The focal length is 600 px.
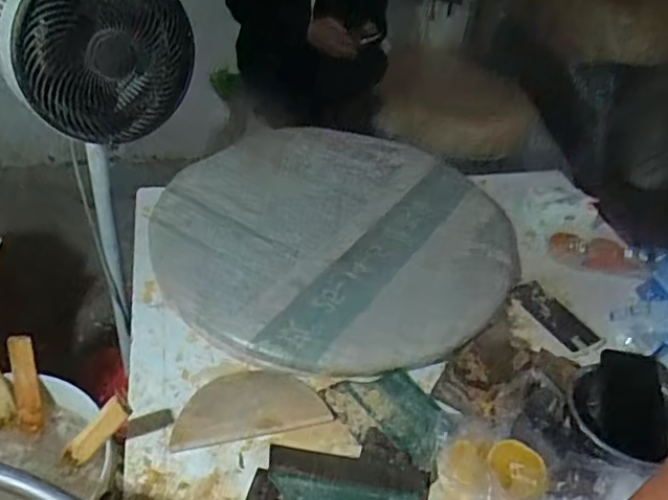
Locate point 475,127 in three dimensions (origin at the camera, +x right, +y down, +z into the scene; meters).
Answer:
(0.470, -0.408, 1.985)

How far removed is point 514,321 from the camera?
3.255 feet

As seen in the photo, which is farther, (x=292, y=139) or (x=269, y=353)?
(x=292, y=139)

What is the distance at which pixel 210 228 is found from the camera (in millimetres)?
1072

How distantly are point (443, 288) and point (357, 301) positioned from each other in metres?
0.164

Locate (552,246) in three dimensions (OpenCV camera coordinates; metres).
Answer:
(0.418, -0.007, 1.146)

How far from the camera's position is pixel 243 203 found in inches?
44.68

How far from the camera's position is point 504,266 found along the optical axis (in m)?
1.085

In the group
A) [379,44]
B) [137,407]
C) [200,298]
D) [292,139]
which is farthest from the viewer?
[379,44]

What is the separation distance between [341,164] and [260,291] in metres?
0.420

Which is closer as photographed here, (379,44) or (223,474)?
(223,474)

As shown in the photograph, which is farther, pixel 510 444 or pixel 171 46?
pixel 171 46

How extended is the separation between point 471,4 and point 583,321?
1133 millimetres

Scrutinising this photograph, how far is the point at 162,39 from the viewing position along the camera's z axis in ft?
3.315

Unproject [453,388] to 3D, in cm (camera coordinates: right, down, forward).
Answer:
(17.2, 19.9, 86.0)

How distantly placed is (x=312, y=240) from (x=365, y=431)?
0.384m

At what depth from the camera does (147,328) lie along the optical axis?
36.38 inches

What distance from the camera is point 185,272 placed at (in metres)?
0.975

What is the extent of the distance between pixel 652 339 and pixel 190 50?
2.998 ft

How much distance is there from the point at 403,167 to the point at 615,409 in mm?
641

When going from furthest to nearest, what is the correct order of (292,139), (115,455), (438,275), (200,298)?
1. (292,139)
2. (438,275)
3. (200,298)
4. (115,455)

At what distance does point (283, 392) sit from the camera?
838 millimetres

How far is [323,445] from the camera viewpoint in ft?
2.586
